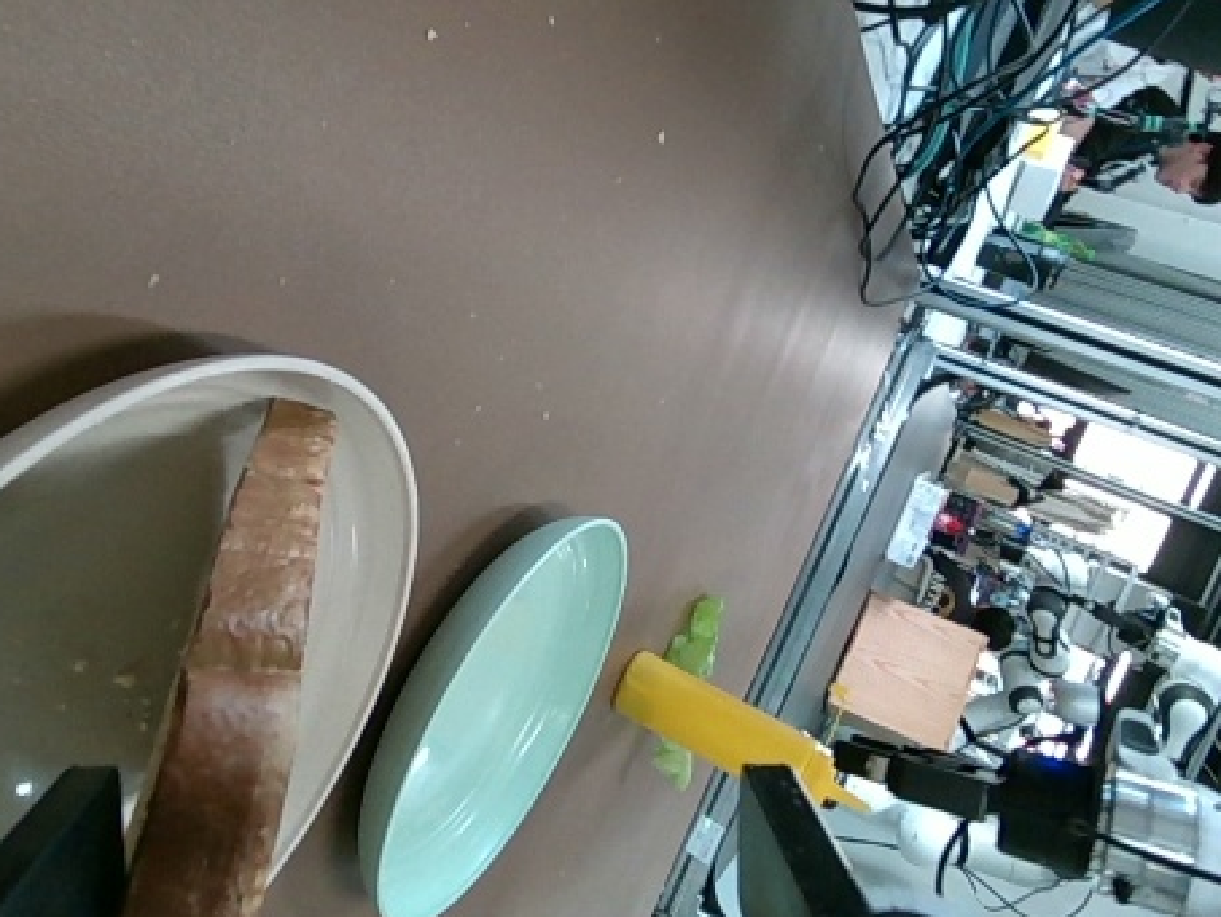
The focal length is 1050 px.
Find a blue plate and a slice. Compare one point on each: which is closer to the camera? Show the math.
Blue plate: pixel (501, 684), depth ≈ 50.1 cm
Slice: pixel (213, 810), depth ≈ 15.9 cm
Depths: 15.9 < 50.1
Closer to the camera: slice
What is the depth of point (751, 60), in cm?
50.0
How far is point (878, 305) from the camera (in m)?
1.121
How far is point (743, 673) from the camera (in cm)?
129.7
